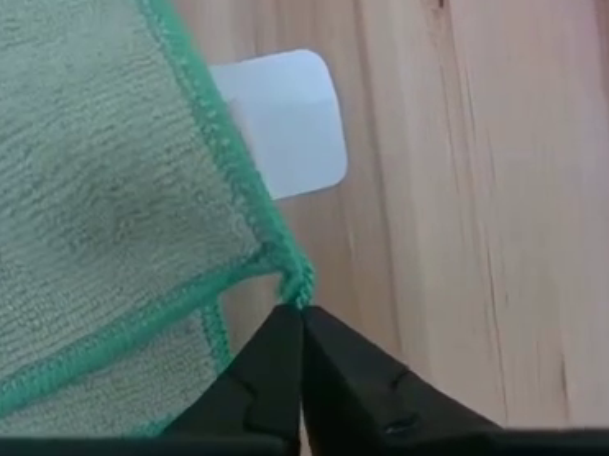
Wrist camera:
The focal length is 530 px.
Along the viewing direction, how far away is the white label at <284, 123> in metres? Digits only. 0.134
Depth comparison between the spot at <562, 386> and the spot at <311, 274>: which is farther? spot at <562, 386>
Give me the range from the camera to the spot at <480, 133>. (Unit: metres) Digits only. 0.154
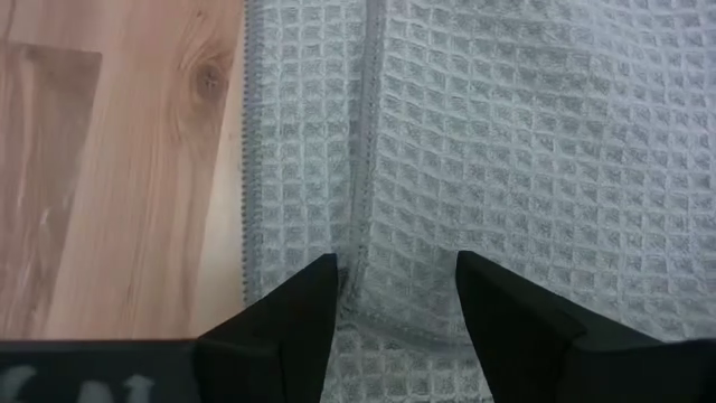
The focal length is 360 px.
Along the viewing direction, how far away is the spot at <682, 119> in metres? Digits only. 0.119
Give me the range from the camera to the towel at <505, 156>. (Unit: metres) Digits only. 0.117
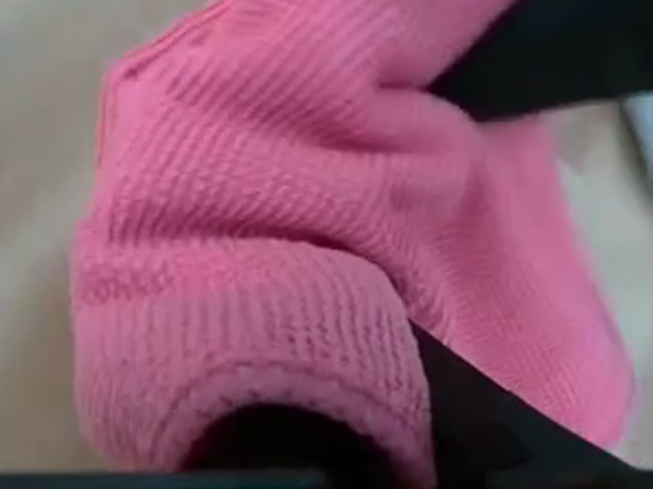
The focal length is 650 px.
Along the viewing direction, how far away is the cloth at <300, 266> in metres? Digits only. 0.081
Give me the range from the camera to the spot at <288, 170>. (Unit: metres) Digits only. 0.088
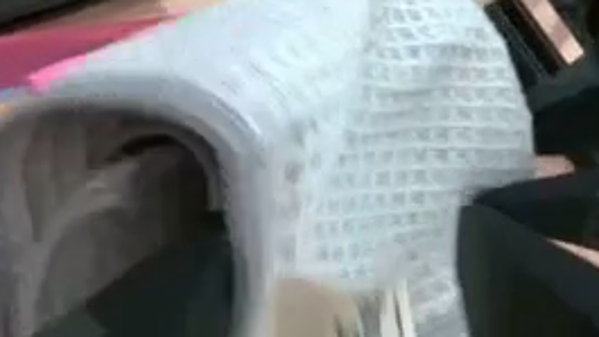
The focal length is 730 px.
Along the viewing direction, how far away is the spot at <181, 3> in metres? Digits only. 0.363
Give me the range from the camera to the spot at <563, 84>. (Unit: metres) Digits only. 0.260
